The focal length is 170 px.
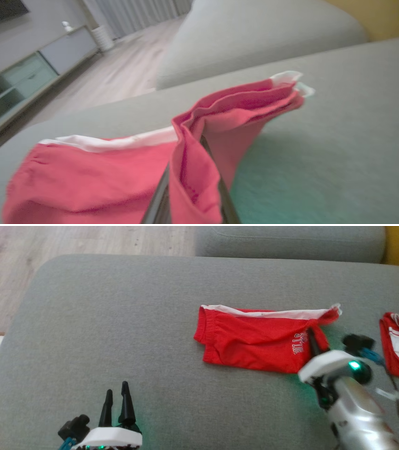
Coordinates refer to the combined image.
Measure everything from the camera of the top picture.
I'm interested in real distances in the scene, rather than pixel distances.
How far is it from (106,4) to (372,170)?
4.161 m

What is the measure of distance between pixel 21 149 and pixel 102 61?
2526 mm

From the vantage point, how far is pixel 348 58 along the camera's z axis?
25.7cm

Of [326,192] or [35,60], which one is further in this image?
[35,60]

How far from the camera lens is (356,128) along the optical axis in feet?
0.501

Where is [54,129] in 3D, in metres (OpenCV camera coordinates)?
(-0.333, 0.038, 0.370)

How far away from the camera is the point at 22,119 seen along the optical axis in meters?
1.701

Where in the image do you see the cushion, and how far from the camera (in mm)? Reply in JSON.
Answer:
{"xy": [316, 183], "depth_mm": 127}

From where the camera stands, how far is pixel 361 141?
14.3cm

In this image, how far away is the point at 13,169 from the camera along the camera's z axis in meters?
0.279

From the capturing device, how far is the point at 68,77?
95.13 inches

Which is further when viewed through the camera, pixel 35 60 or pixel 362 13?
pixel 35 60

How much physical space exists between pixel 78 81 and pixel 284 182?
8.310 ft

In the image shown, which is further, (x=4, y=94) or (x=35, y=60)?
(x=35, y=60)

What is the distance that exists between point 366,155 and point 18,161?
509 millimetres

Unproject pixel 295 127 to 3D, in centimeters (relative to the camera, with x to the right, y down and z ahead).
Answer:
(9.3, 1.6, 17.1)

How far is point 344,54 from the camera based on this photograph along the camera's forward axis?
0.916ft

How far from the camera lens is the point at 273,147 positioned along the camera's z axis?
16.0cm
